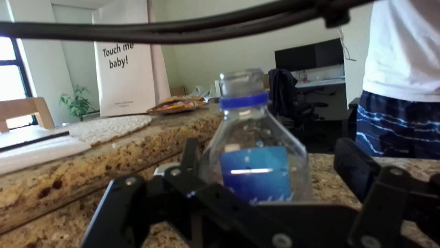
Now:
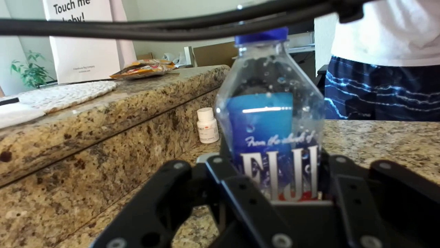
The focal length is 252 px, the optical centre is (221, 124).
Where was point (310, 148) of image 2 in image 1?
moved
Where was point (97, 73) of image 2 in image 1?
[135, 108]
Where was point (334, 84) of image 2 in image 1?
[367, 118]
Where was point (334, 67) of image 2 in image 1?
[366, 101]
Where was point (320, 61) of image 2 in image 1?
[352, 94]
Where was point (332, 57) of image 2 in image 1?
[364, 91]
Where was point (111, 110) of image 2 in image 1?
[147, 144]
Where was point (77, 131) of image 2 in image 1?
[116, 162]
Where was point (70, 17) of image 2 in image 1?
[116, 59]
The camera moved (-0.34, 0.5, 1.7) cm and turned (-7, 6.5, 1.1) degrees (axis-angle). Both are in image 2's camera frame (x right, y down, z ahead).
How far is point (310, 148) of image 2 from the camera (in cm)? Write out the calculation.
In image 1: it moved, so can't triangulate
Depth by eye ~ 12.7 cm
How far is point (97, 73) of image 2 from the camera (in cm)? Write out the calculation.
In image 1: (135, 108)
Lens distortion: small
With the camera's turn undone = (135, 108) rotated by (7, -6.5, -1.1) degrees = (99, 77)
Parallax in y = 77 - 73 = 4 px, too small to triangulate
Depth by eye ~ 57.8 cm
